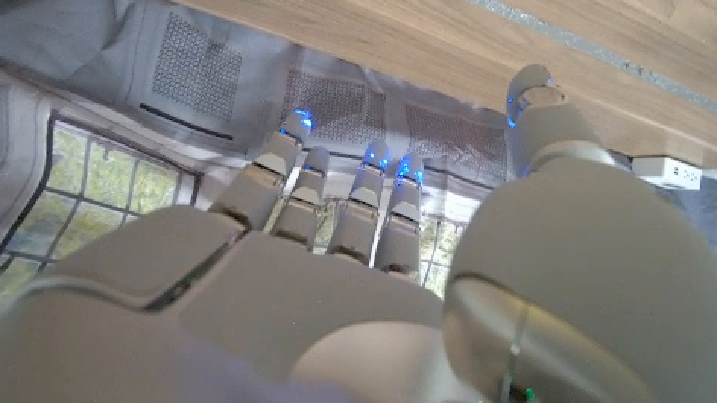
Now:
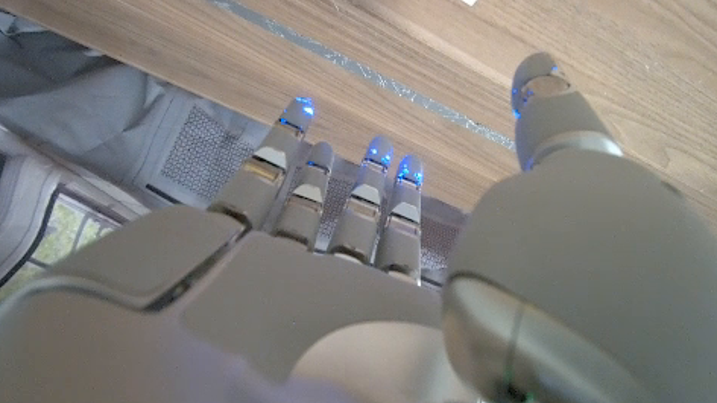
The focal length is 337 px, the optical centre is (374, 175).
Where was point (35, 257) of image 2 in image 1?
[50, 186]
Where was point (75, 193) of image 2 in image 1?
[71, 119]
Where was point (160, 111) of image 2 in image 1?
[135, 24]
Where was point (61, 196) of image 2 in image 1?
[58, 123]
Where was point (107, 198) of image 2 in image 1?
[104, 121]
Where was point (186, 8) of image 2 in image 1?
out of view
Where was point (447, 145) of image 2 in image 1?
[444, 24]
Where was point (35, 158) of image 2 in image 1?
[19, 87]
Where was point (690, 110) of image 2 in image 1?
out of view
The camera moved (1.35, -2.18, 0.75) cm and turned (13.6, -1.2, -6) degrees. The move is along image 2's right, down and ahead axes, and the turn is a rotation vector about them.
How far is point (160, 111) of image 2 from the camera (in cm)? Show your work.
In image 1: (135, 24)
Lens distortion: small, but non-square pixels can throw off triangulation
Depth by eye ≈ 49.5 cm
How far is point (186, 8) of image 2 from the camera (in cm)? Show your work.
In image 1: out of view, so can't triangulate
Depth by eye ≈ 32.2 cm
